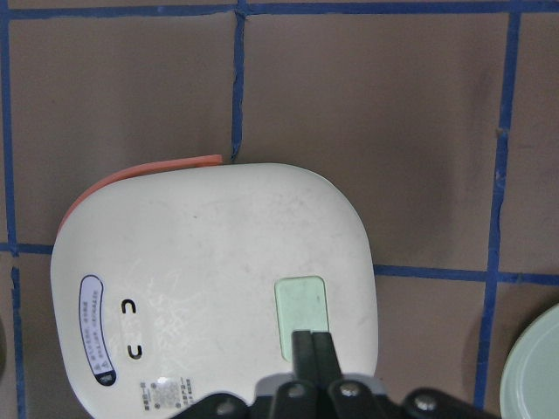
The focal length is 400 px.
Input: If I drew a straight line from the spot at x=429, y=284 to the spot at x=187, y=186, how long would it be?
A) 43.1 centimeters B) 16.1 centimeters C) 26.4 centimeters
Output: C) 26.4 centimeters
Input: If I drew a straight line from the spot at x=356, y=405 to the spot at x=499, y=142, how long would it be?
A) 56.1 centimeters B) 97.8 centimeters C) 32.2 centimeters D) 18.5 centimeters
Output: C) 32.2 centimeters
Input: If I drew a straight line from the spot at x=148, y=205 to the spot at x=309, y=123, how long would it be?
A) 20.6 centimeters B) 31.5 centimeters C) 13.5 centimeters
Output: A) 20.6 centimeters
Input: Can you tell me which is farther away, the spot at x=148, y=205 or the spot at x=429, y=284?
A) the spot at x=148, y=205 B) the spot at x=429, y=284
Output: B) the spot at x=429, y=284
